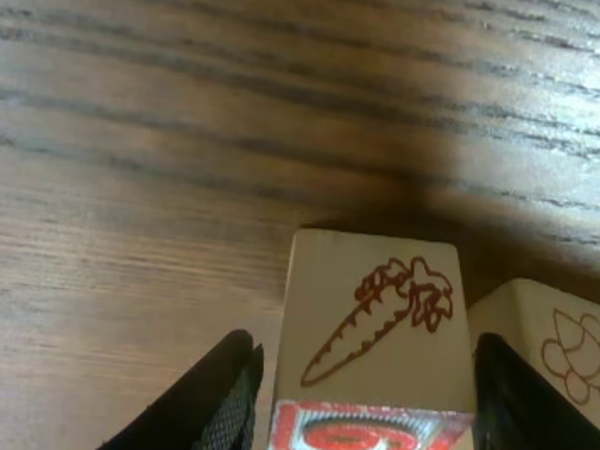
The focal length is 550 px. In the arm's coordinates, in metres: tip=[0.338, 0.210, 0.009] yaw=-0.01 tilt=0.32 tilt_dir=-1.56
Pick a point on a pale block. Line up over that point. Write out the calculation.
Pale block: pixel (376, 388)
Where the gripper would land: (360, 360)
Error right in the picture ≈ 0.002 m
Error up in the picture ≈ 0.011 m (measured parallel to the ground, though from here the point appears below the landing spot)
Picture right, in the arm's axes = (cos(yaw), sin(yaw)) = (cos(-0.01), sin(-0.01)) = (1.000, -0.010)
Picture up, in the arm's axes = (-sin(yaw), cos(yaw)) = (0.010, 1.000)
Move = error right * picture right + error up * picture up = 0.002 * (1.000, -0.010) + 0.011 * (0.010, 1.000) = (0.002, 0.011) m
Goal = tip + move = (0.338, 0.210) + (0.002, 0.011) = (0.340, 0.221) m
Length of the move = sqrt(0.002^2 + 0.011^2) = 0.011 m
Already lined up (within 0.02 m)? 0.011 < 0.02, so yes
